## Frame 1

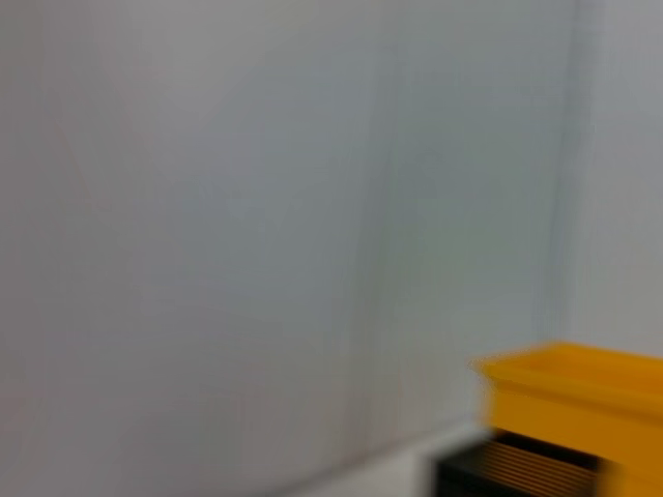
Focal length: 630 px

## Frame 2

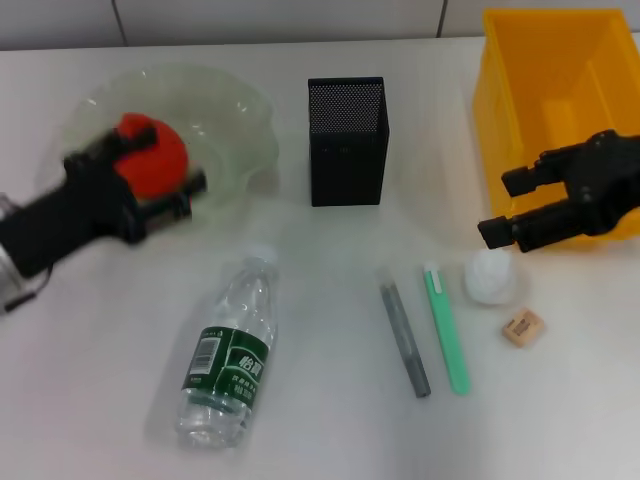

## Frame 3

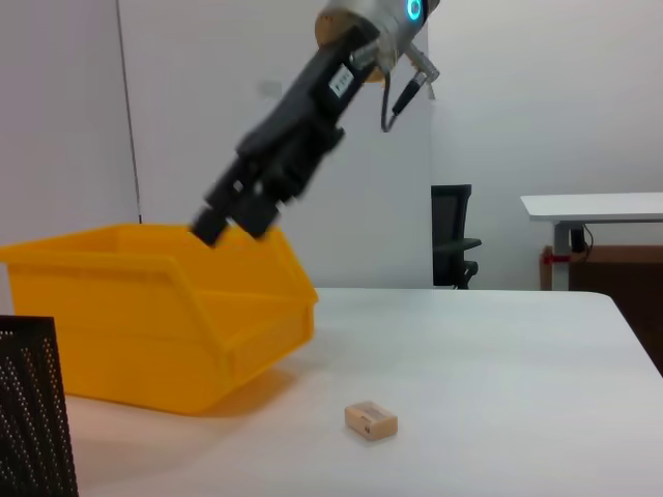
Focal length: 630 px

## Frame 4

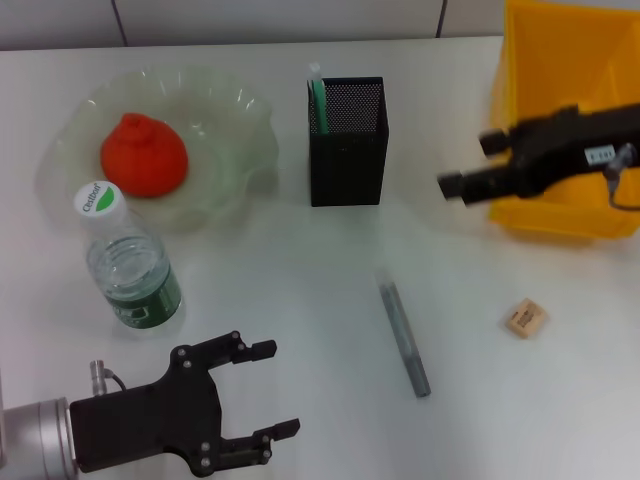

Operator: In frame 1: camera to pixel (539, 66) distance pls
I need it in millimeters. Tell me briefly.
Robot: Looks like 788 millimeters.
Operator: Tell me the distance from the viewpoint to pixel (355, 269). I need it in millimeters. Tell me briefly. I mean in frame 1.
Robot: I'd estimate 577 millimeters.
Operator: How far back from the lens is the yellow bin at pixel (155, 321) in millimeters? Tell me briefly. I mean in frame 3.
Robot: Close to 442 millimeters.
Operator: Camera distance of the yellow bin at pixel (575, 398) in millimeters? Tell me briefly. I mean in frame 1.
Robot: The camera is 468 millimeters from the yellow bin at pixel (575, 398).
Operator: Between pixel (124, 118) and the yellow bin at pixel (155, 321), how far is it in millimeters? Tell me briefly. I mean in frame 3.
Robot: About 484 millimeters, straight-line.
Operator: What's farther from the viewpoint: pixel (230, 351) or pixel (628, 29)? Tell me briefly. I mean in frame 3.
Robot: I'd go with pixel (628, 29).
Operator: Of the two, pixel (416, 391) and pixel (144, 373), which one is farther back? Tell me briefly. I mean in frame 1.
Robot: Pixel (416, 391) is further.
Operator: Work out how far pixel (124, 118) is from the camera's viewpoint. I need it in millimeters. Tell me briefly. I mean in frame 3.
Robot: Estimated at 844 millimeters.
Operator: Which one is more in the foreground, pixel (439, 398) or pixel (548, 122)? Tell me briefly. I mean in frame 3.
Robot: Pixel (439, 398) is closer.
